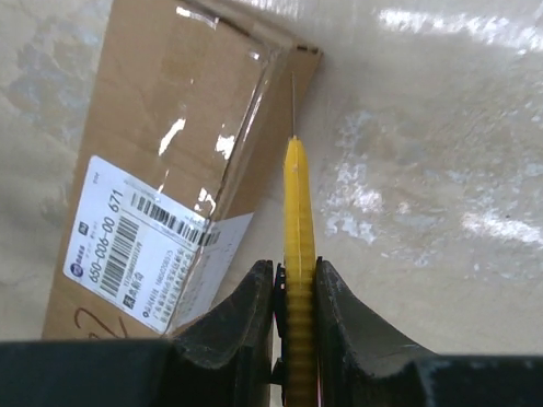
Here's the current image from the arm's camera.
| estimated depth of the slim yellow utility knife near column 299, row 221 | 12.9 centimeters |
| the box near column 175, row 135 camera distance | 19.0 centimeters |
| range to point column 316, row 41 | 22.6 centimeters |
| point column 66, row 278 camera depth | 23.9 centimeters |
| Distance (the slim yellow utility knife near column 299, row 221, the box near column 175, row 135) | 8.5 centimeters |
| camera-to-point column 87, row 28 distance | 27.0 centimeters |
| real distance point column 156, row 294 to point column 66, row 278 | 5.6 centimeters |
